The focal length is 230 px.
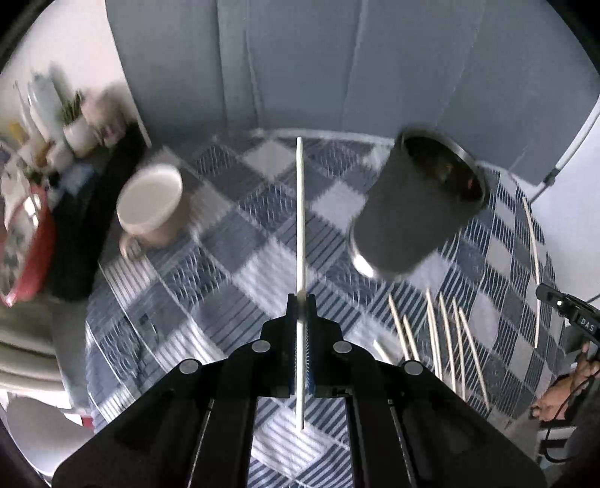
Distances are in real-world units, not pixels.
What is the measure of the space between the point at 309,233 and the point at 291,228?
24 mm

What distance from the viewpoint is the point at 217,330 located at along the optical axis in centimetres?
24.3

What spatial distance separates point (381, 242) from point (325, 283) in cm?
8.6

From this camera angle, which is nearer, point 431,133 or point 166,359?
point 431,133

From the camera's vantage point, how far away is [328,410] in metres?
0.210

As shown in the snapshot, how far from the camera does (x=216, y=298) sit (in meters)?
0.260

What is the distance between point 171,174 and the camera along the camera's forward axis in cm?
25.9

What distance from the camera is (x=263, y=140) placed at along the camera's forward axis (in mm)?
391

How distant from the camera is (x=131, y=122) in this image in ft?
1.025

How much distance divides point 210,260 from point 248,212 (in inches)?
3.40

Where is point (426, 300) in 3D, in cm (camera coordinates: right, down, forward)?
(17.6, 7.7, 27.8)

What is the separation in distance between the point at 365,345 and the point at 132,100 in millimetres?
546

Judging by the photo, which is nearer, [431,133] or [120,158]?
[431,133]

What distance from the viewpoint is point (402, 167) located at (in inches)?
6.59

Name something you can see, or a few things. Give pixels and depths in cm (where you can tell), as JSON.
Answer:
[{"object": "red-rimmed dish", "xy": [22, 240]}, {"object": "blue-grey wall", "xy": [337, 63], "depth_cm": 27.2}, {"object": "pale chopstick", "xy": [300, 210]}, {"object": "beige mug", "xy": [153, 207], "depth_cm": 24.8}, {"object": "dark cylindrical holder", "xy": [416, 202], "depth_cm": 17.2}, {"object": "small potted plant", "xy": [76, 124]}]

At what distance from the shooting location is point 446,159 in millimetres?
205

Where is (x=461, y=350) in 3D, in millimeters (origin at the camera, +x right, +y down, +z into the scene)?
(233, 151, 244)

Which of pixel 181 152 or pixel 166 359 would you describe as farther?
pixel 181 152
